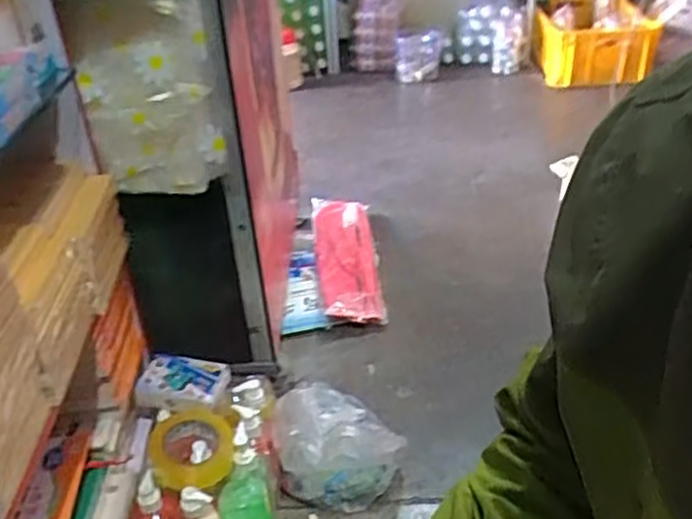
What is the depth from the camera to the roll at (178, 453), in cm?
102.7
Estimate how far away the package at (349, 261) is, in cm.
156.3
